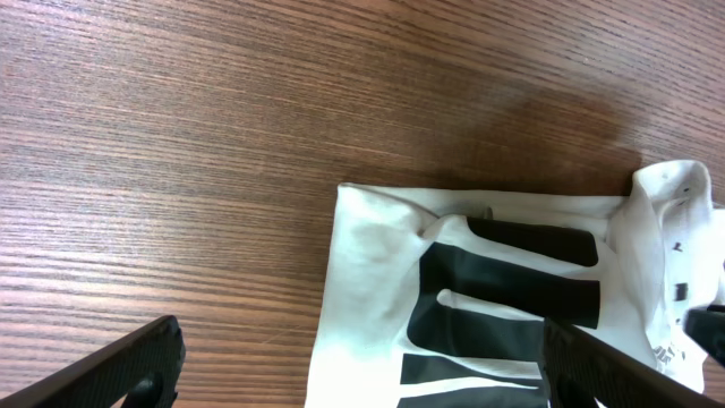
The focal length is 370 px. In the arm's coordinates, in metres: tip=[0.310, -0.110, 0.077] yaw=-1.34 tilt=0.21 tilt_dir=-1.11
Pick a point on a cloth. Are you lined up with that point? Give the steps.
Cloth: pixel (459, 264)
Spot straight below the gripper: (322, 202)
Gap right in the image ~ 0.058 m
Gap up in the image ~ -0.021 m
Image right, in the arm's axes = (cos(yaw), sin(yaw)) = (cos(-1.34), sin(-1.34)) = (0.229, -0.973)
Image up, in the arm's axes = (-sin(yaw), cos(yaw)) = (0.973, 0.229)
Move = gap right * image right + gap up * image up = 0.058 * (0.229, -0.973) + (-0.021) * (0.973, 0.229) = (-0.007, -0.061) m
Goal = tip + move = (0.310, -0.110) + (-0.007, -0.061) = (0.303, -0.171) m
Length of the move = sqrt((-0.007)**2 + (-0.061)**2) = 0.061 m
Lined up (within 0.02 m)? 0.061 >= 0.02, so no
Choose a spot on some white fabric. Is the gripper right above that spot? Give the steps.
White fabric: pixel (655, 228)
Spot straight below the gripper: (322, 202)
Gap right in the image ~ 0.163 m
Gap up in the image ~ -0.013 m
Image right, in the arm's axes = (cos(yaw), sin(yaw)) = (cos(-1.34), sin(-1.34)) = (0.229, -0.973)
Image up, in the arm's axes = (-sin(yaw), cos(yaw)) = (0.973, 0.229)
Move = gap right * image right + gap up * image up = 0.163 * (0.229, -0.973) + (-0.013) * (0.973, 0.229) = (0.025, -0.162) m
Goal = tip + move = (0.310, -0.110) + (0.025, -0.162) = (0.335, -0.272) m
Length of the move = sqrt(0.025**2 + (-0.162)**2) = 0.164 m
Lined up (within 0.02 m)? 0.164 >= 0.02, so no
